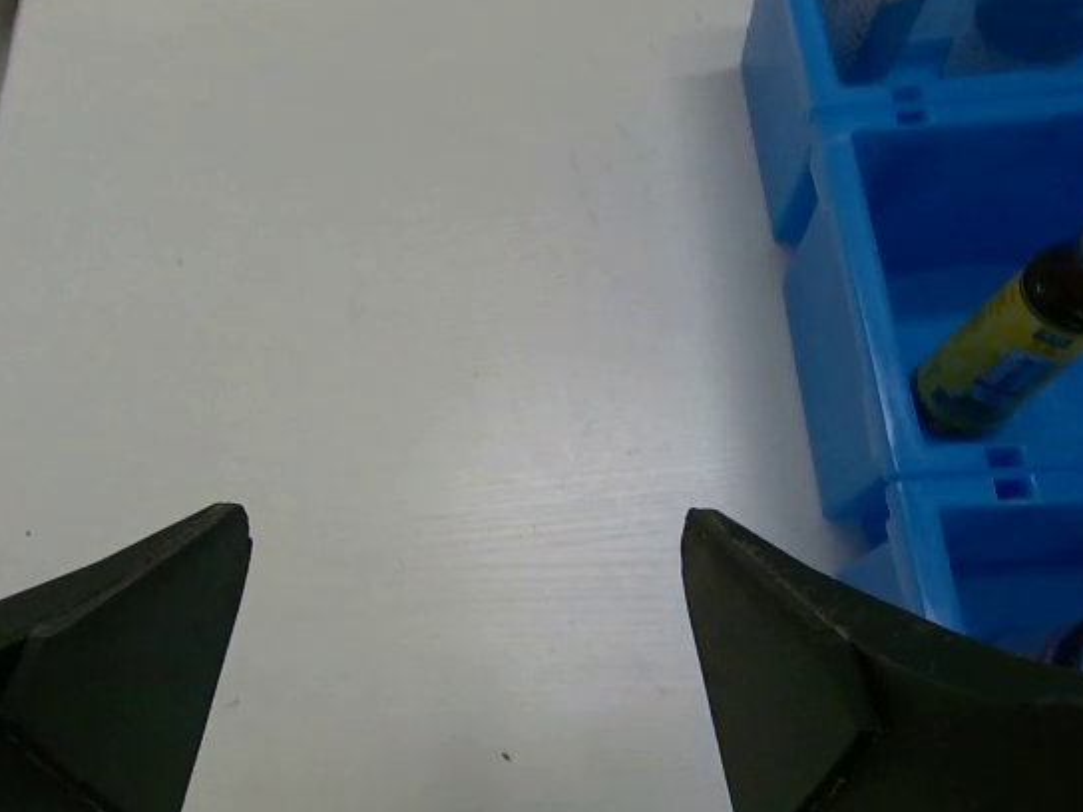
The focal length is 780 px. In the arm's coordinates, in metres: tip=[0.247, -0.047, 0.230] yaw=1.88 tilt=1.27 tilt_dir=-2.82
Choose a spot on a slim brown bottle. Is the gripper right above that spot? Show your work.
Slim brown bottle: at (1076, 291)
Spot straight below the gripper: (510, 656)
Error right in the image ≈ 0.197 m
Error up in the image ≈ 0.103 m
Image right, in the arm's axes = (cos(yaw), sin(yaw)) = (cos(1.88), sin(1.88)) = (-0.304, 0.953)
Image up, in the arm's axes = (-sin(yaw), cos(yaw)) = (-0.953, -0.304)
Move = error right × image right + error up × image up = 0.197 × (-0.304, 0.953) + 0.103 × (-0.953, -0.304) = (-0.158, 0.156) m
New position = tip + move = (0.247, -0.047) + (-0.158, 0.156) = (0.089, 0.109) m
Distance to move = √((-0.158)² + 0.156²) = 0.222 m
Lined up (within 0.02 m)? 0.222 ≥ 0.02, so no
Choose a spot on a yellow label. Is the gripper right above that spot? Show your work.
Yellow label: at (1002, 359)
Spot straight below the gripper: (510, 656)
Error right in the image ≈ 0.195 m
Error up in the image ≈ 0.100 m
Image right, in the arm's axes = (cos(yaw), sin(yaw)) = (cos(1.88), sin(1.88)) = (-0.304, 0.953)
Image up, in the arm's axes = (-sin(yaw), cos(yaw)) = (-0.953, -0.304)
Move = error right × image right + error up × image up = 0.195 × (-0.304, 0.953) + 0.100 × (-0.953, -0.304) = (-0.155, 0.155) m
New position = tip + move = (0.247, -0.047) + (-0.155, 0.155) = (0.092, 0.108) m
Distance to move = √((-0.155)² + 0.155²) = 0.219 m
Lined up (within 0.02 m)? 0.219 ≥ 0.02, so no
